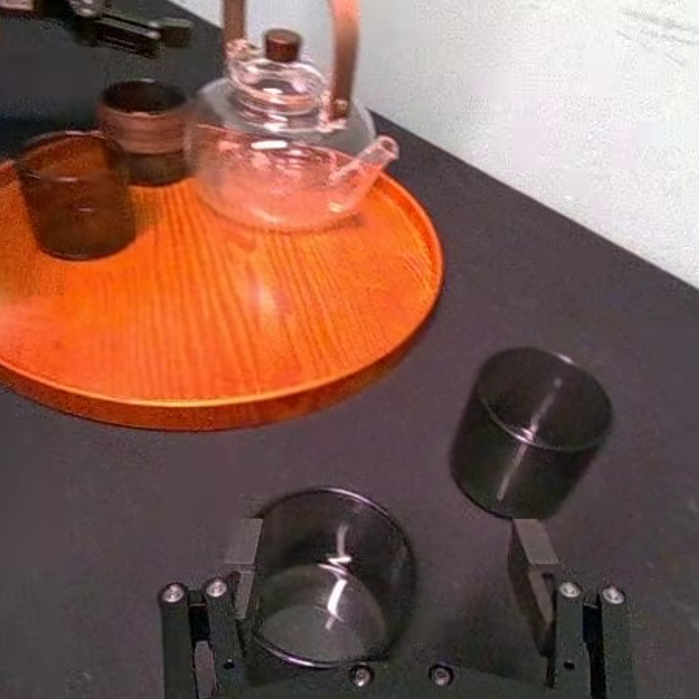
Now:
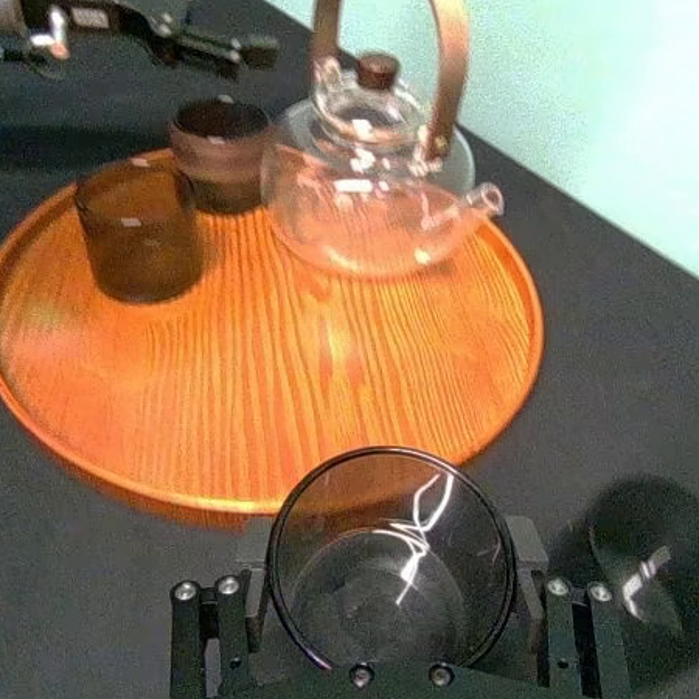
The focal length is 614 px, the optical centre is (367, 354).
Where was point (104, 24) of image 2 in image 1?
[29, 7]
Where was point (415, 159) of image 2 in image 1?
[321, 119]
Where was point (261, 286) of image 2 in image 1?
[192, 241]
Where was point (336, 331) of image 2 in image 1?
[262, 274]
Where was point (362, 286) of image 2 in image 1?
[283, 237]
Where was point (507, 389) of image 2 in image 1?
[414, 309]
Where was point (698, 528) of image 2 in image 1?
[564, 387]
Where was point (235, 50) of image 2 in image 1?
[153, 29]
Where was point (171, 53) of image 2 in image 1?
[94, 34]
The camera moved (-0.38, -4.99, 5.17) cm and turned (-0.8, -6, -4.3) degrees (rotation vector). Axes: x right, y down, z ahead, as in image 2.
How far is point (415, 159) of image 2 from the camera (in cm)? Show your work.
Match in image 1: (321, 119)
Lens distortion: small
Corrected for the turn = (321, 119) rotated by (0.8, 6, 4.3) degrees = (403, 109)
Disparity in y = 109 - 159 = -50 px
Pixels from centre = 109 - 354 = -245 px
Depth = (focal length * move down - pixels from centre * move ahead) / disparity = (614 * (-4.99) - (-245) * 5.17) / (-50) = (-3063.86 - (-1266.65)) / (-50) = -1797.21 / (-50) = 35.9 cm
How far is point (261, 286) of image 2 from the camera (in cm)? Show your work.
Match in image 1: (192, 241)
Lens distortion: small
Corrected for the turn = (192, 241) rotated by (0.8, 6, 4.3) degrees = (268, 225)
Disparity in y = 225 - 286 = -61 px
Pixels from centre = 225 - 354 = -129 px
Depth = (focal length * move down - pixels from centre * move ahead) / disparity = (614 * (-4.99) - (-129) * 5.17) / (-61) = (-3063.86 - (-666.93)) / (-61) = -2396.93 / (-61) = 39.3 cm
